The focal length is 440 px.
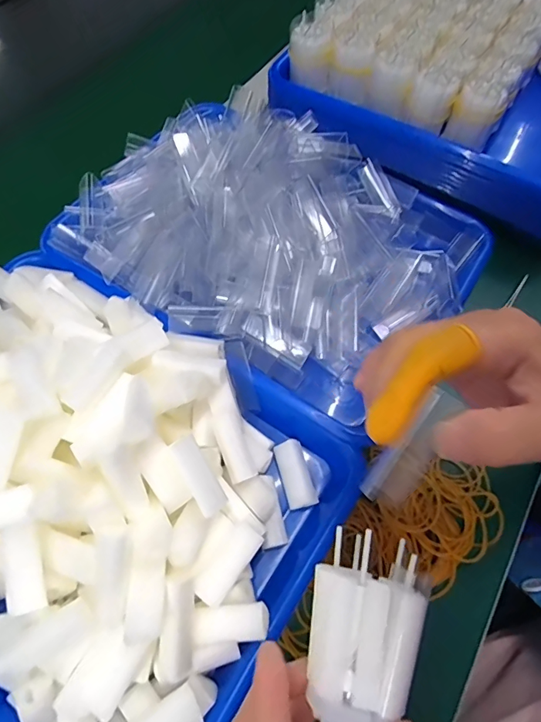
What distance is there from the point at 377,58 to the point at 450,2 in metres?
0.123

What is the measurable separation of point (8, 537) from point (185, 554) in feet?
0.293

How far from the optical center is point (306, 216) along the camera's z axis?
1.176 feet

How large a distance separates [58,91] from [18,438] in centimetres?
190.3

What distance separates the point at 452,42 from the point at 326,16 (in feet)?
0.385

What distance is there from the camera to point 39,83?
1.645 m

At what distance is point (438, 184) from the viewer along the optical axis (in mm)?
414

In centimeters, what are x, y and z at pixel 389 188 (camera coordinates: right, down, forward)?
(10.9, -15.8, 40.1)

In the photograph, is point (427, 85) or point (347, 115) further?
point (347, 115)

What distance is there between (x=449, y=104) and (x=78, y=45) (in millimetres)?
1788

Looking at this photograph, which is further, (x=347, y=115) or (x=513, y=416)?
(x=347, y=115)

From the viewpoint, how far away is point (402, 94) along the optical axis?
1.293ft

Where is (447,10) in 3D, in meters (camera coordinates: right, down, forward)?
(0.171, -0.339, 0.425)

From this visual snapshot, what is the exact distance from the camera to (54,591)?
233mm

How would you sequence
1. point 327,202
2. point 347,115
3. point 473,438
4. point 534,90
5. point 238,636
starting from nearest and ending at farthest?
point 473,438 → point 238,636 → point 327,202 → point 347,115 → point 534,90

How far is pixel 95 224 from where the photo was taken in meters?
0.364

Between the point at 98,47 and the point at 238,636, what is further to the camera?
the point at 98,47

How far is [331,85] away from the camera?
1.405 ft

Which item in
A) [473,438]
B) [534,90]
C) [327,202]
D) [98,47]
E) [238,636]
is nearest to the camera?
[473,438]

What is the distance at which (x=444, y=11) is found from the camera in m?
0.422

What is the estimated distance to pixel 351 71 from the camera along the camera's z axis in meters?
0.409

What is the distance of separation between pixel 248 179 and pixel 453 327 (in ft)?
0.784

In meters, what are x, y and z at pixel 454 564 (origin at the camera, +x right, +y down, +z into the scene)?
(0.120, 0.133, 0.287)
